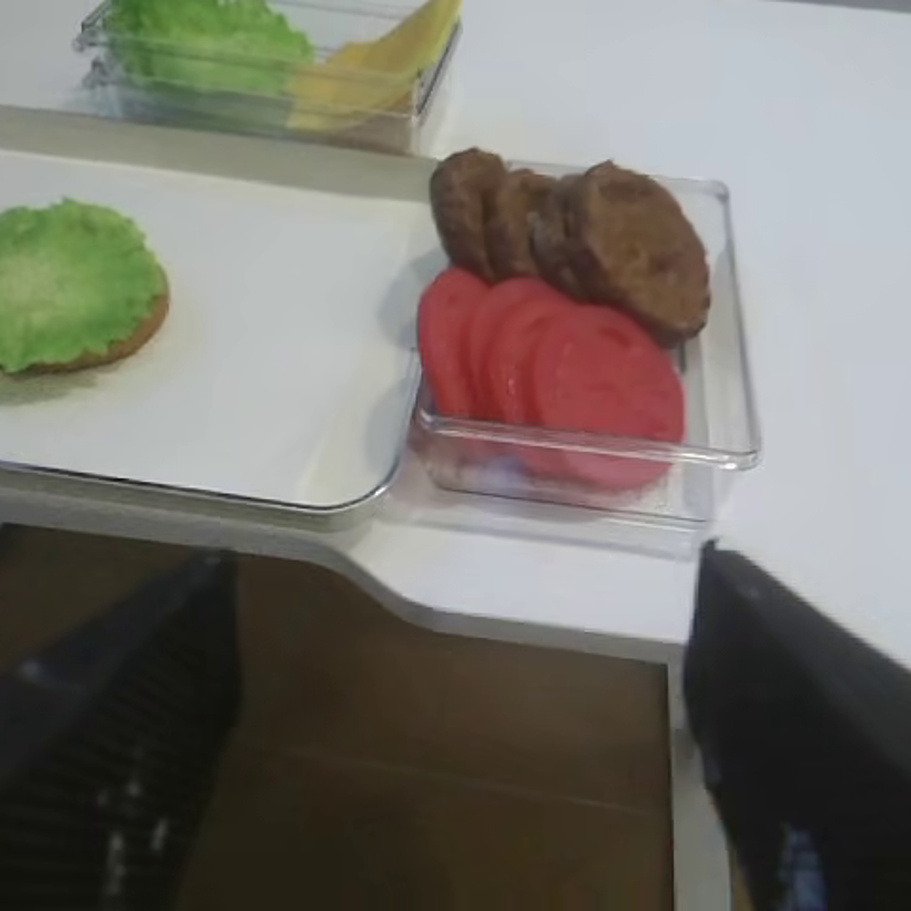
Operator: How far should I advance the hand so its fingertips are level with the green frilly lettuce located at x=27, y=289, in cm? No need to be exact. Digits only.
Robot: 33
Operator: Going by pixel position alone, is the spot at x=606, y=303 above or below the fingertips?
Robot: above
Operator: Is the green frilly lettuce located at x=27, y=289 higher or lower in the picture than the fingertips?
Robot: higher
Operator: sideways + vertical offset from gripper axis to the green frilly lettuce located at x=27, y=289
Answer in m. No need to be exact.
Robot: 0.20 to the left, then 0.03 down
